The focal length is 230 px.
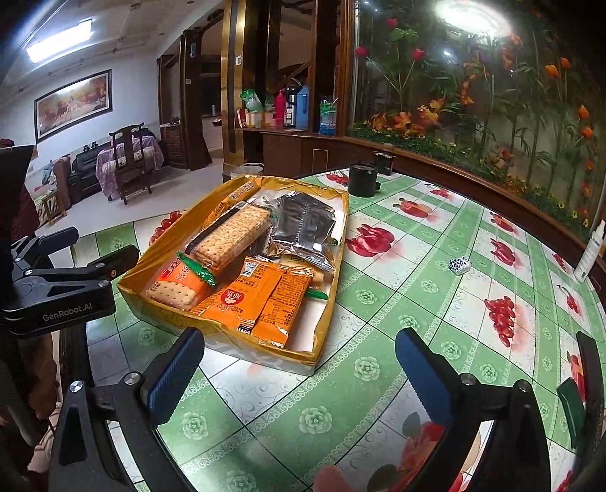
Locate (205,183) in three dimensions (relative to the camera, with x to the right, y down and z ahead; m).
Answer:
(-1.223, -1.015, 2.742)

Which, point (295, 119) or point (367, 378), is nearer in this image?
point (367, 378)

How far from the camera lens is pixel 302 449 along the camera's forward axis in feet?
0.38

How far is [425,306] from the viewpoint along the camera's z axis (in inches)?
8.60

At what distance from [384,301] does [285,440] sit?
0.16 meters

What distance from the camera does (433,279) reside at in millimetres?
252

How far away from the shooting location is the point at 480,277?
0.836 ft

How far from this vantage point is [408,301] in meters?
0.22

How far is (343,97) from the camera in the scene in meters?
1.21

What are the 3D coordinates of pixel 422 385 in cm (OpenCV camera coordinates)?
(4.9, 5.0, 7.4)

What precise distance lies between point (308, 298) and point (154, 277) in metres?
0.16

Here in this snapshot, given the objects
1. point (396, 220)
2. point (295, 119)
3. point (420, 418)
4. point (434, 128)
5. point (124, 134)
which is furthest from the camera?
point (124, 134)

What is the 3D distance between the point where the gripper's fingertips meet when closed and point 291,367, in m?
0.05

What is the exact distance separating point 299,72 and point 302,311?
2.12 metres

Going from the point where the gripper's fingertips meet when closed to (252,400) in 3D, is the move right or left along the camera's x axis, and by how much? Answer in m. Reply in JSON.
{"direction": "left", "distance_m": 0.034}

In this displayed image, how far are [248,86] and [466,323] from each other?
2.30m

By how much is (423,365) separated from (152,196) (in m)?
3.17

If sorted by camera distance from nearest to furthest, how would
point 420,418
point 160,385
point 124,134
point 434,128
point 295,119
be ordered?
point 160,385 → point 420,418 → point 434,128 → point 295,119 → point 124,134

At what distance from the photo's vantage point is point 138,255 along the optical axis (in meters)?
0.16

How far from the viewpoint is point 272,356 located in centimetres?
14.9

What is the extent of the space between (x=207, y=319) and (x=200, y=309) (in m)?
0.04

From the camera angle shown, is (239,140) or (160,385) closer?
(160,385)

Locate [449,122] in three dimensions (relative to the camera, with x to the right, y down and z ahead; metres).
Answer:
(0.825, -0.764, 0.905)

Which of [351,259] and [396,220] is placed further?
[396,220]

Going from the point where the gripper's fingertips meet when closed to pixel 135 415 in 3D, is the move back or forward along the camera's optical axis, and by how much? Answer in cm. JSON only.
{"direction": "back", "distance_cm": 8.6}

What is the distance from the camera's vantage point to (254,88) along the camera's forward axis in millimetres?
1694

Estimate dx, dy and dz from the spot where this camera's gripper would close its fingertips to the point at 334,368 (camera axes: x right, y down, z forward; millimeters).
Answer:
(26, 47, 37)
